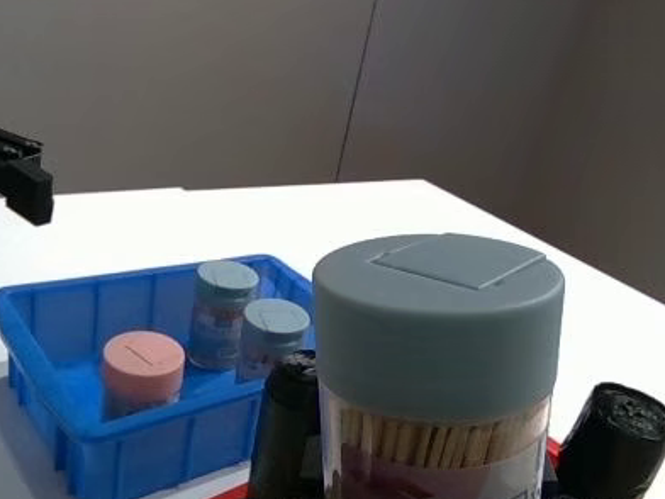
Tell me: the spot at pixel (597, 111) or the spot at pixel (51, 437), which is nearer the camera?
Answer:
the spot at pixel (51, 437)
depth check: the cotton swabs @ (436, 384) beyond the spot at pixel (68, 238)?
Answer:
no
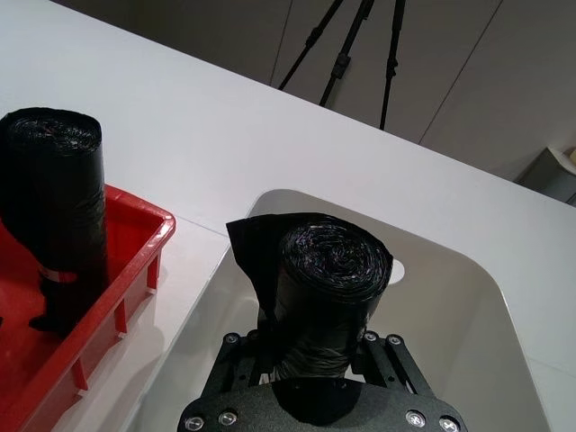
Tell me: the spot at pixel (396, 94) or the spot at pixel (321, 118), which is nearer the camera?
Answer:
the spot at pixel (321, 118)
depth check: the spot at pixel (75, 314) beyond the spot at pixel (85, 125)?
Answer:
yes
